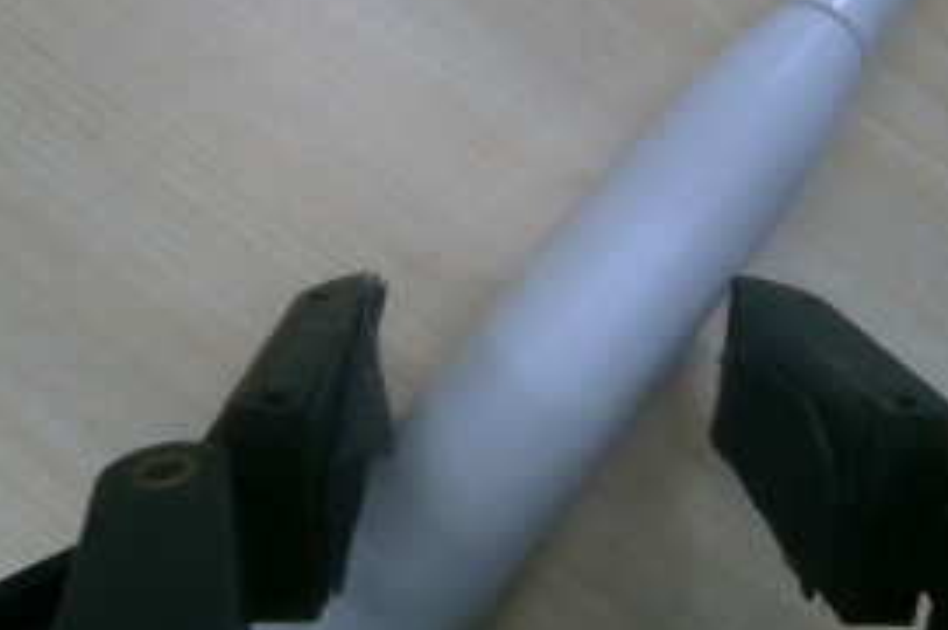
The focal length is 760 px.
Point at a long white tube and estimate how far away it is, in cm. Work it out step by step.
Pixel: (557, 369)
Endpoints: (560, 230), (694, 331)
Size in pixels = √((694 - 560)² + (331 - 230)²) = 168 px
Physical size ≈ 2.5 cm
Distance = focal length × physical size / size in pixels = 760 × 2.5 / 168 = 11.3 cm
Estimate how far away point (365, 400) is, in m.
0.087
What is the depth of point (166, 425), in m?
0.121
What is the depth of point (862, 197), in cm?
12.7
